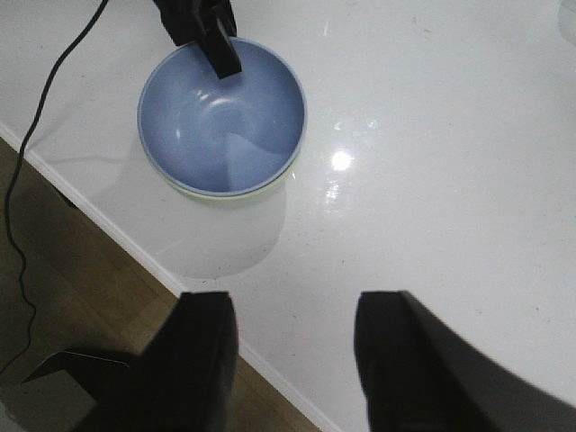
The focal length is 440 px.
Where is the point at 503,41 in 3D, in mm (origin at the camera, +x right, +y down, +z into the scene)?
(251, -188, 514)

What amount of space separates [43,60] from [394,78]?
14.56 inches

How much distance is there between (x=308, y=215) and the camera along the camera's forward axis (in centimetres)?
40.5

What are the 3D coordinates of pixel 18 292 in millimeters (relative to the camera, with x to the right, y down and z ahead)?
(-642, 208, 1077)

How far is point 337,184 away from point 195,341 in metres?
0.342

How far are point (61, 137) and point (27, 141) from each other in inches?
1.22

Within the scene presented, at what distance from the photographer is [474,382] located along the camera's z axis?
2.86 inches

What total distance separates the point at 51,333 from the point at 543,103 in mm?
1073

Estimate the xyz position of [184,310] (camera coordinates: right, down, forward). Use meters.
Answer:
(-0.022, 0.023, 0.098)

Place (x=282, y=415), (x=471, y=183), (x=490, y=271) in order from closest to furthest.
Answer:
(x=490, y=271) → (x=471, y=183) → (x=282, y=415)

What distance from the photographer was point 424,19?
52.3 cm

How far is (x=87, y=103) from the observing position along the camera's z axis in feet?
1.461

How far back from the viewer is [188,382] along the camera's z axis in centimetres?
7.8

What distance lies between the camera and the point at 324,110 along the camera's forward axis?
458mm

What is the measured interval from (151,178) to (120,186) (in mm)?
29

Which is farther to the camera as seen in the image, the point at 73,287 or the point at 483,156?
the point at 73,287

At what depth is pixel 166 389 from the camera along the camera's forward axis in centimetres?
7.6

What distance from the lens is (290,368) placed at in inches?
13.67

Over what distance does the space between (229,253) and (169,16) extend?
0.192 m

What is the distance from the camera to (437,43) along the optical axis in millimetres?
508

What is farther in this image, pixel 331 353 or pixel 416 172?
pixel 416 172

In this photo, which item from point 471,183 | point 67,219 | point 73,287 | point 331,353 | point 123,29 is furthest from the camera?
point 67,219
